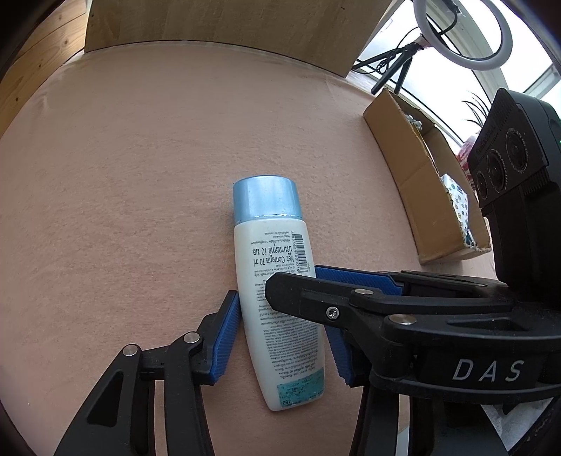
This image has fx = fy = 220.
Not the pixel distance, the real one: how far is the cardboard box at pixel column 433, row 219 from the white bottle at pixel column 271, row 241?
(A) 28.1 cm
(B) 8.3 cm
(C) 18.8 cm
(D) 12.5 cm
Answer:
C
Tell me how long the pale blue cap at pixel column 259, row 196 is, end to end.
(A) 4.0 cm
(B) 6.7 cm
(C) 11.4 cm
Answer:
A
From this vantage point, how far off is the pale blue cap at pixel column 259, row 196?
(A) 8.3 cm
(B) 12.1 cm
(C) 17.6 cm
Answer:
B
Tell me which of the cardboard box at pixel column 433, row 219 and the white bottle at pixel column 271, row 241 is more distant from the lens.
(A) the cardboard box
(B) the white bottle
Answer:
A
